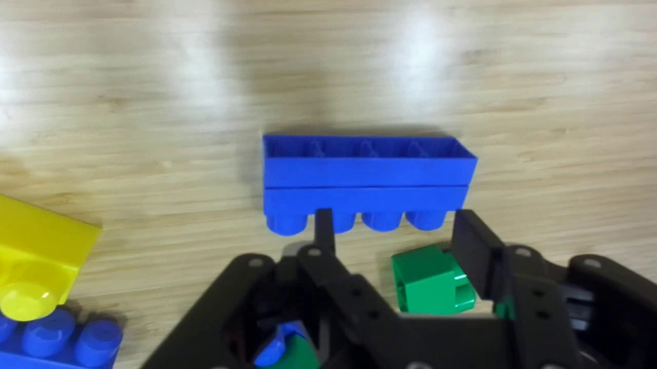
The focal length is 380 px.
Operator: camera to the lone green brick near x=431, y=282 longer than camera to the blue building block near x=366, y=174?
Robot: Yes
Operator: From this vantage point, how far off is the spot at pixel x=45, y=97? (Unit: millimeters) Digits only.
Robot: 194
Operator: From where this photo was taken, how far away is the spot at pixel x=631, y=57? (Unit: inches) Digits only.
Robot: 9.7
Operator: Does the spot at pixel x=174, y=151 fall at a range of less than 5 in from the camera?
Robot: No
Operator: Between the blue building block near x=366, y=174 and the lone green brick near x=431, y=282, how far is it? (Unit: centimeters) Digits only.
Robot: 12.8
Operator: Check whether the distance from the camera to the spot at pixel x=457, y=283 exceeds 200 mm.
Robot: Yes
